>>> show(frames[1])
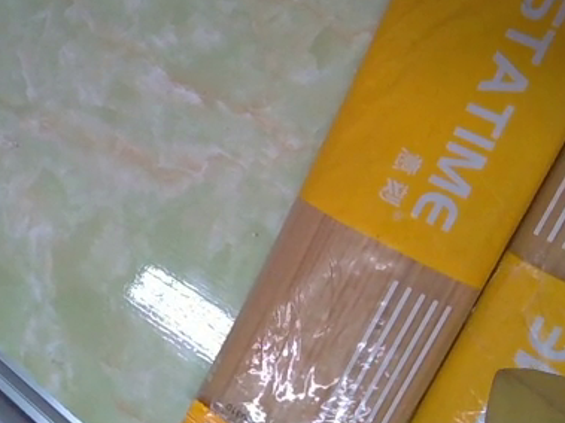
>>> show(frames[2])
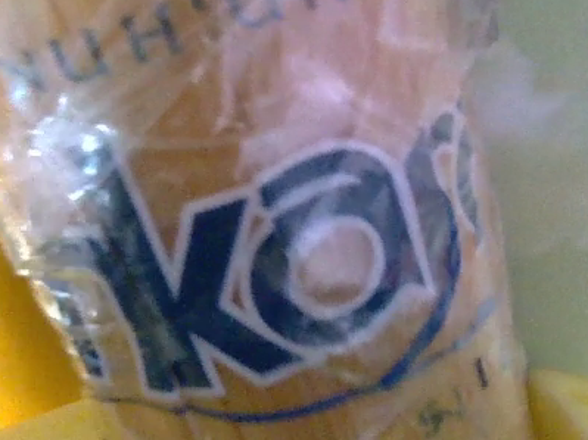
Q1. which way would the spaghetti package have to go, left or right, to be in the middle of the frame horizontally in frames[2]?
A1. Right

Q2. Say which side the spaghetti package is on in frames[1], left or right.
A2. Right

